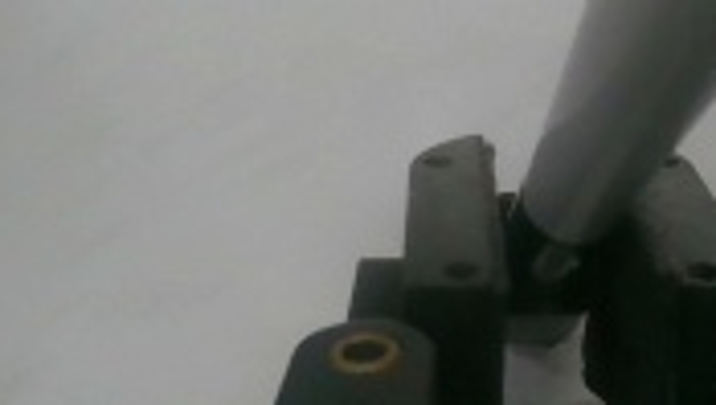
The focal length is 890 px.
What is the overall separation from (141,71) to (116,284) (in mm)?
44

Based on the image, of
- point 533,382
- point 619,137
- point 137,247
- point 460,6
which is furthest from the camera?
point 137,247

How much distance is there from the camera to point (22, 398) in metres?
0.176

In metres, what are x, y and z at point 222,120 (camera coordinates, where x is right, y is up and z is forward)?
(-0.024, 0.015, 0.168)

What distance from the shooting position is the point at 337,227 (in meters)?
0.148

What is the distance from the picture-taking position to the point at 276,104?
0.162 meters

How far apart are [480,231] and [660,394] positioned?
0.88 inches

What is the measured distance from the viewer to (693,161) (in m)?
0.119

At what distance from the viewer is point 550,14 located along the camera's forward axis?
137 millimetres

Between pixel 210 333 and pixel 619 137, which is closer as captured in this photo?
pixel 619 137

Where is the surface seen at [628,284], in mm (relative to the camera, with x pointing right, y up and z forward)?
(26, -8, 82)

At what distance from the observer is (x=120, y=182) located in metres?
0.178

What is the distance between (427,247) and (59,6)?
0.492 ft

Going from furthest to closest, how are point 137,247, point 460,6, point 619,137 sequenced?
point 137,247 > point 460,6 > point 619,137

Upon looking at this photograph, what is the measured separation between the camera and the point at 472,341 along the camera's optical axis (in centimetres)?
7.7

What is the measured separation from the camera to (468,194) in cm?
9.2

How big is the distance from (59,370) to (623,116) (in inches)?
5.38

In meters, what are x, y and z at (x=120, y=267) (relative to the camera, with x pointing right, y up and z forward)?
(-0.043, -0.012, 0.172)

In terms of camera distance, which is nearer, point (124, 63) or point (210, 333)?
point (210, 333)

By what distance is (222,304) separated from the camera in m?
0.156

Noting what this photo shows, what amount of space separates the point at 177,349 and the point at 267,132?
41 mm
